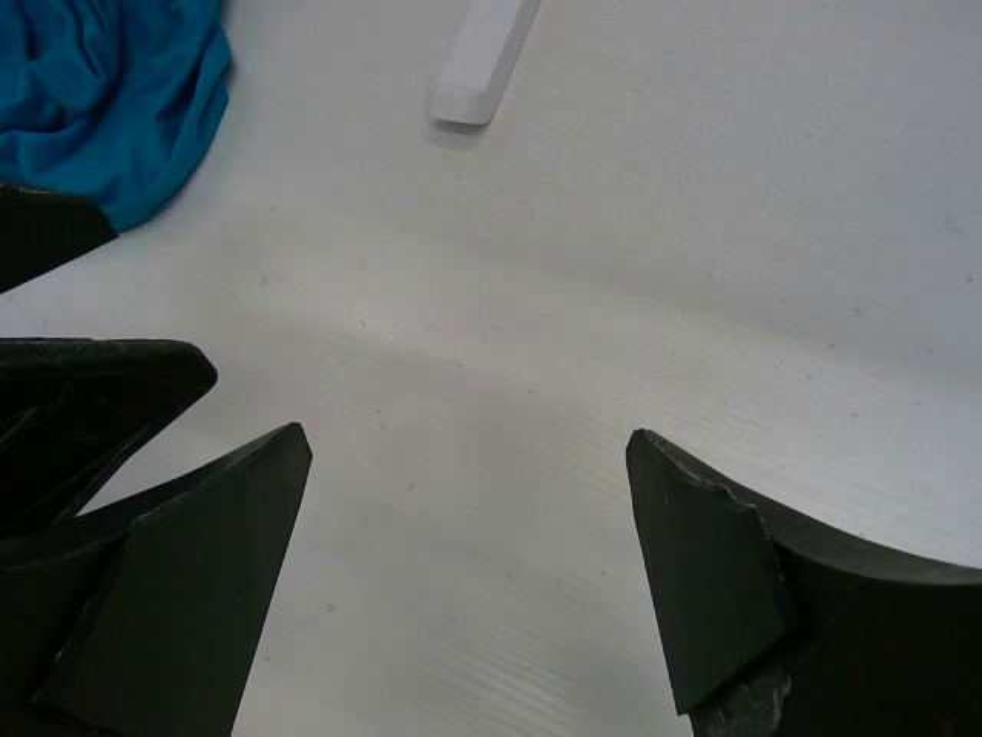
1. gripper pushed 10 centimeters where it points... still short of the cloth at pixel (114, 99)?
yes
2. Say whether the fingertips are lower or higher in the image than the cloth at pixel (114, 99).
lower
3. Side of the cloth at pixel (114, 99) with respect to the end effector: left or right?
left
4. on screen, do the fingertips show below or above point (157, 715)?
above
